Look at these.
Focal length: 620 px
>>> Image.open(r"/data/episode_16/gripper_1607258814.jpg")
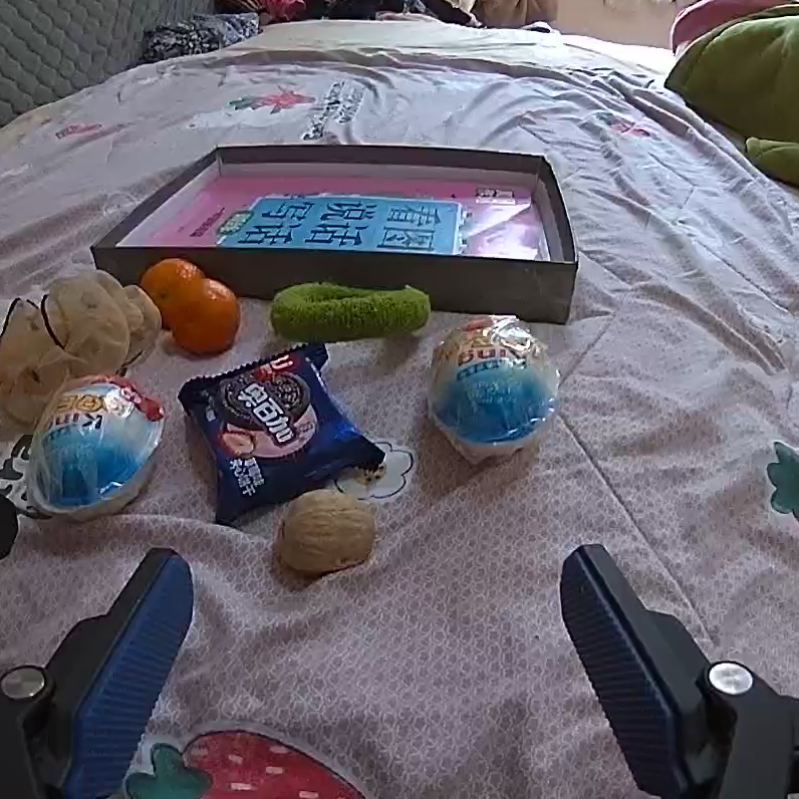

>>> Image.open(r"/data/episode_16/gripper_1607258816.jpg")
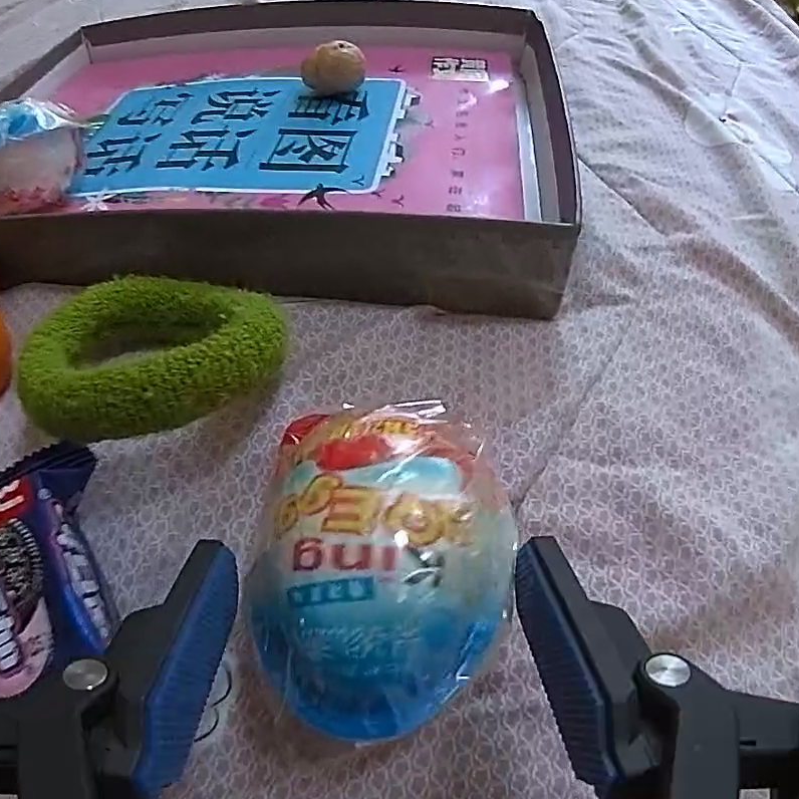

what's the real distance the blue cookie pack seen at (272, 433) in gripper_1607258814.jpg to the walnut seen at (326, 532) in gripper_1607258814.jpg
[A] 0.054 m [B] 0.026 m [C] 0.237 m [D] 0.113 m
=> A
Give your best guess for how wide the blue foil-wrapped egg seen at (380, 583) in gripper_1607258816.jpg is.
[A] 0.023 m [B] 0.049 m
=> B
